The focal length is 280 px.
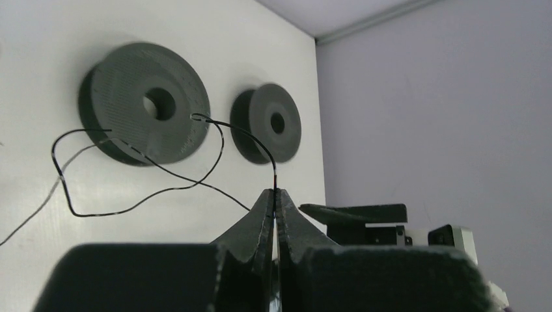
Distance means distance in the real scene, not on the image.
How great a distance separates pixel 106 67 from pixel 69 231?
24.1 cm

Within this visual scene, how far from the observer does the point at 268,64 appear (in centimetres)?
79.1

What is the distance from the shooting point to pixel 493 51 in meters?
0.72

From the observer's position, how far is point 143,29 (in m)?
0.51

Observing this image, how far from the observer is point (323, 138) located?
101.6cm

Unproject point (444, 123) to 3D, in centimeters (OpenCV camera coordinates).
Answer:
(47.9, -11.7, 78.5)

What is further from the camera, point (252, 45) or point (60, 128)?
point (252, 45)

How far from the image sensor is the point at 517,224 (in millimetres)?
691

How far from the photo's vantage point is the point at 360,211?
32.5 centimetres

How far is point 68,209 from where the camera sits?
15.94 inches

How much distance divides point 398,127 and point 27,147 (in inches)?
34.12

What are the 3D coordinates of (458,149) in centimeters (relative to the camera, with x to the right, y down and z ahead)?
(50.4, -4.1, 76.5)

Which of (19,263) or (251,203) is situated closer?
(19,263)

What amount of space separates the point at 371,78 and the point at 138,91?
0.73m

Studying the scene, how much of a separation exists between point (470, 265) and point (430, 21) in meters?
0.99

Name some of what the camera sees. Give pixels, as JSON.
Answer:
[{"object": "thin cable", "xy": [274, 175]}]

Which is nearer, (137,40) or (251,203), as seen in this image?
(137,40)

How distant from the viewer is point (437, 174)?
0.80 m
